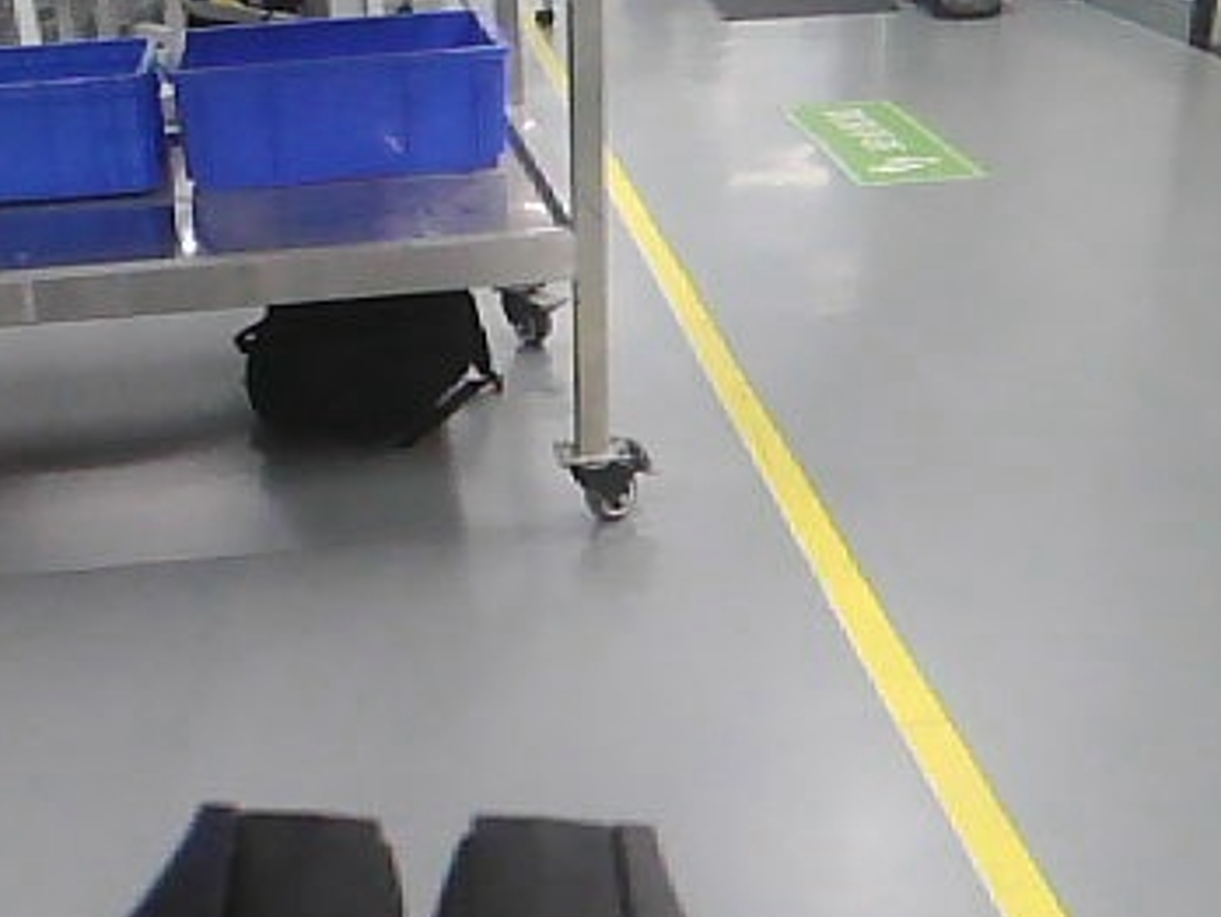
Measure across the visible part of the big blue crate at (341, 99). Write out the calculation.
True span: about 44.2 cm
Edge pixels: (178, 111), (506, 88)
Apparent span = sqrt((506 - 178)^2 + (111 - 88)^2) = 329 px
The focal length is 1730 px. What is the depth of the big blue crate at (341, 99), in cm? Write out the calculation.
Distance from the camera = focal length * true span / apparent span = 1730 * 44.2 / 329 = 232.4 cm
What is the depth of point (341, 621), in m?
2.03
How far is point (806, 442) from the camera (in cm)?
240.1
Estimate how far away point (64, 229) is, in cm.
222.4
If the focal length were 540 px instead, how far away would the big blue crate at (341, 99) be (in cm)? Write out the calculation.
Distance from the camera = focal length * true span / apparent span = 540 * 44.2 / 329 = 72.5 cm
